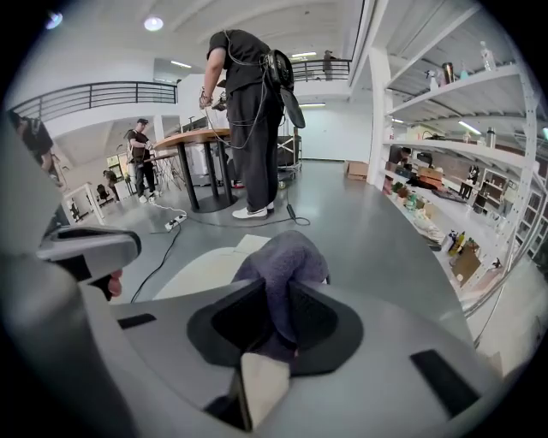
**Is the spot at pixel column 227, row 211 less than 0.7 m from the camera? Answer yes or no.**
no

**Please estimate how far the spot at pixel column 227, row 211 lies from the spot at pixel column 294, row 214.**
~0.67 m

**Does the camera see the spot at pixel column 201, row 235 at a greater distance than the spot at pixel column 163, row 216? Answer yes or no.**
no

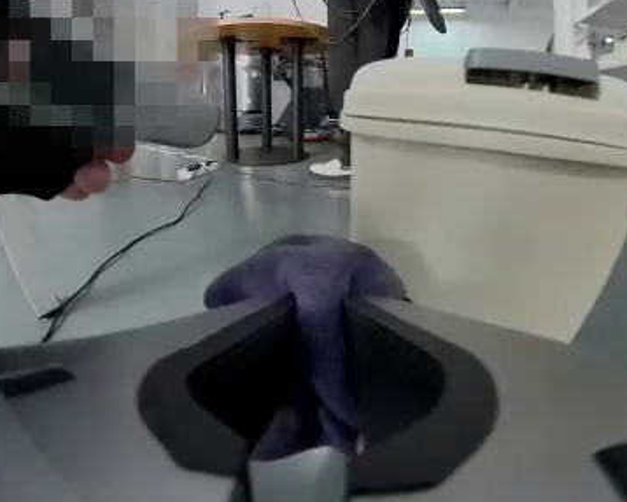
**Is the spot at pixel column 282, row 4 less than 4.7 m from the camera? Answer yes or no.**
yes

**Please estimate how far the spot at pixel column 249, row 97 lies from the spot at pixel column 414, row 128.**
~2.57 m

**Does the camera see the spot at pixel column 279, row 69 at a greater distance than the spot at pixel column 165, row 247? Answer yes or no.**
yes

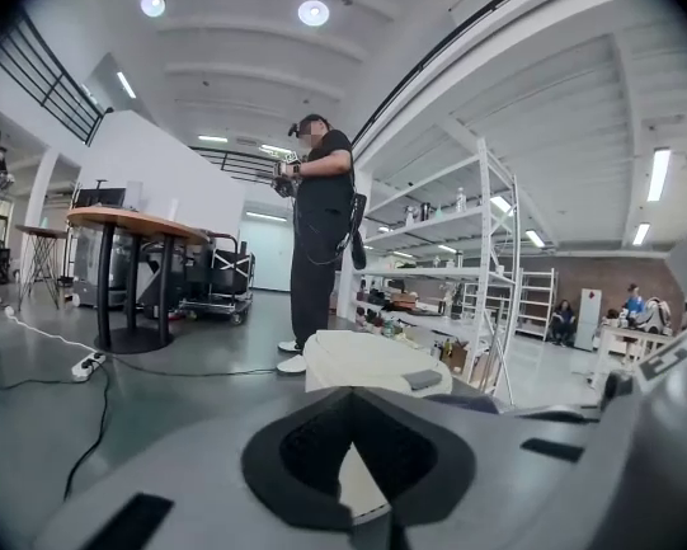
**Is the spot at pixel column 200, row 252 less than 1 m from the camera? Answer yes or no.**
no

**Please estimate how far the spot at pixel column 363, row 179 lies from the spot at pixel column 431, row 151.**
~1.10 m

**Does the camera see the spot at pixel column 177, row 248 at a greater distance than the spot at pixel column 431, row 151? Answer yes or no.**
no

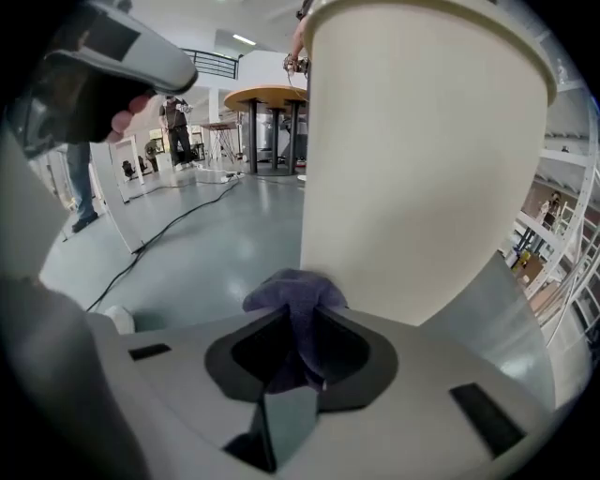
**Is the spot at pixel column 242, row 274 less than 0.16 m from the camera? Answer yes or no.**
no

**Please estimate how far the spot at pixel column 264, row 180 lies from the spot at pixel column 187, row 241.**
~0.89 m

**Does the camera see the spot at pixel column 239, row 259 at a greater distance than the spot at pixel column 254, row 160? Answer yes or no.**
no

